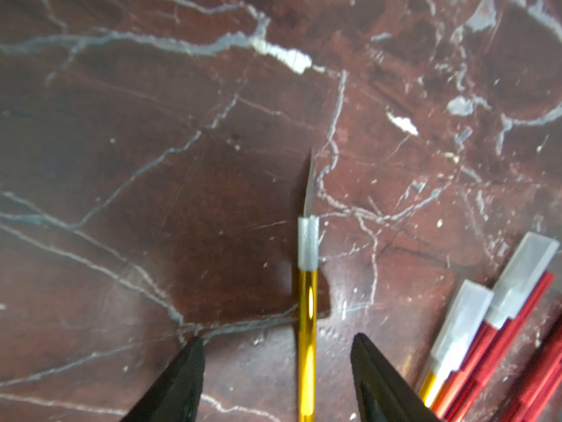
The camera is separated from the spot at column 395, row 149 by 0.098m.
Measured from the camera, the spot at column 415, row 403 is 0.062m away.
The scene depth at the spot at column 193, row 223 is 0.086m.
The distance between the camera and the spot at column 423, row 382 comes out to 0.127m.
